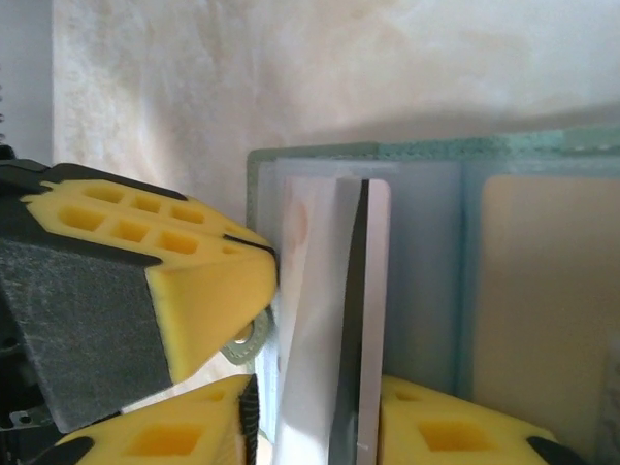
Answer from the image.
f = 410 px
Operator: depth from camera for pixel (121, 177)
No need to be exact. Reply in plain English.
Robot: The camera is separated from pixel (121, 177) by 13 centimeters.
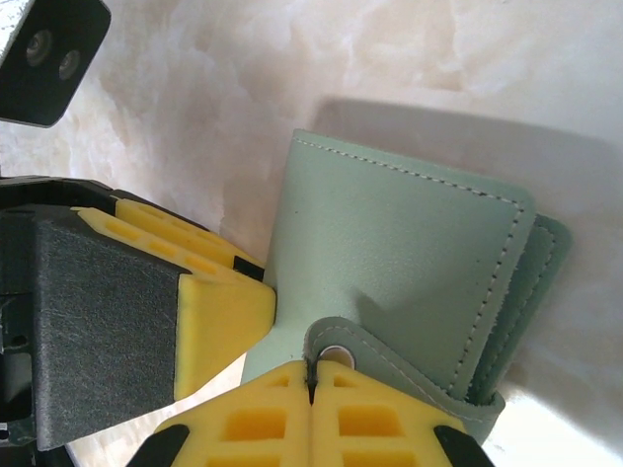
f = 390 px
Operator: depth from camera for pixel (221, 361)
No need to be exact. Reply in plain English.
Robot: The camera is separated from pixel (221, 361) by 11 centimeters.
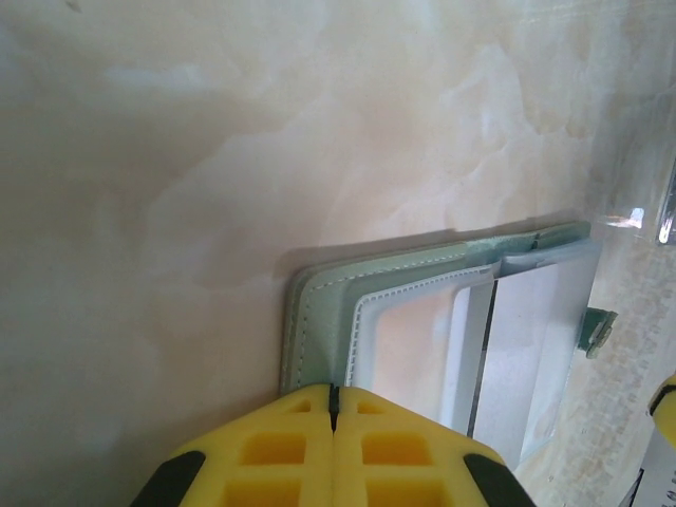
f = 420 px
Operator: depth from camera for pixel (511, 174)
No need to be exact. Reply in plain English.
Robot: The camera is separated from pixel (511, 174) by 13 centimeters.
